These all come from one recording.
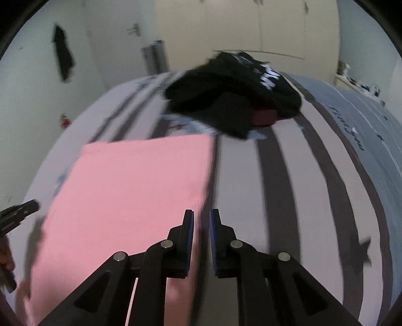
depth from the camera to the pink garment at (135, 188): 186 mm
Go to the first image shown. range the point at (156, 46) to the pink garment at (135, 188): 1500 mm
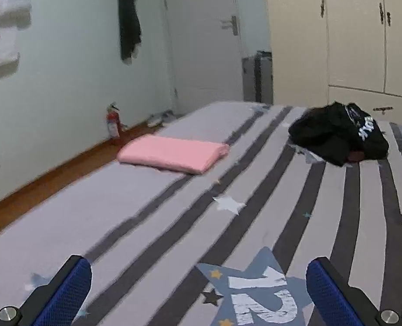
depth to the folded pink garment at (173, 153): 776 mm
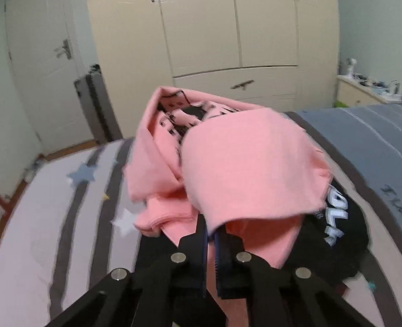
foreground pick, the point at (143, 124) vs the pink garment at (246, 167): The pink garment at (246, 167)
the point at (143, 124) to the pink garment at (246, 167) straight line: 130 mm
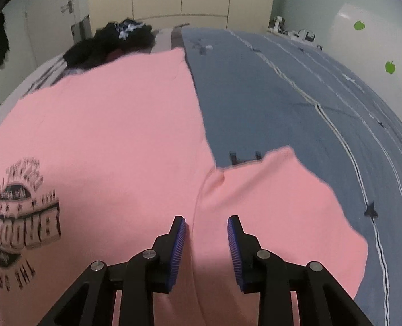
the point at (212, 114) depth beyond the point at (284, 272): 176 mm
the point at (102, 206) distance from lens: 143 mm
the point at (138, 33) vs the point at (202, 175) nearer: The point at (202, 175)
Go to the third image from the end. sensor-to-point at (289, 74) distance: 1710 mm
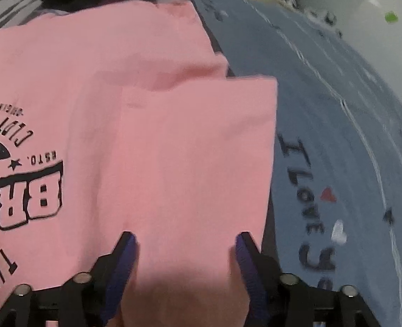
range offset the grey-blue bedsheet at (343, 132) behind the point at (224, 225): 138 mm
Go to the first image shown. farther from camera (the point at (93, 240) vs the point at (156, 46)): The point at (156, 46)
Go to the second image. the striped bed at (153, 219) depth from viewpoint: 543 mm
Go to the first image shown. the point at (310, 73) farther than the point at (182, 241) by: 843 mm
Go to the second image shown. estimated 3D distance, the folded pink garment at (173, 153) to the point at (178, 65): 2210 mm
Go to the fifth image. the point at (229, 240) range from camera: 138 mm
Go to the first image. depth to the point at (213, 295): 110 mm
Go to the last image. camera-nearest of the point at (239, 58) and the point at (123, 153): The point at (123, 153)
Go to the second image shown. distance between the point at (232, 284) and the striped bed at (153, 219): 233 mm
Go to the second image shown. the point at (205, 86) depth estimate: 2679 mm
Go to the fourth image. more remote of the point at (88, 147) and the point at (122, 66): The point at (122, 66)
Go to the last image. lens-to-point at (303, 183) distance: 194 mm
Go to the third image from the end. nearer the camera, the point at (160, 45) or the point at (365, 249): The point at (365, 249)
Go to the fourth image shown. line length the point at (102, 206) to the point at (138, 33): 558 mm
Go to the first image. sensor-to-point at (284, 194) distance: 161 mm
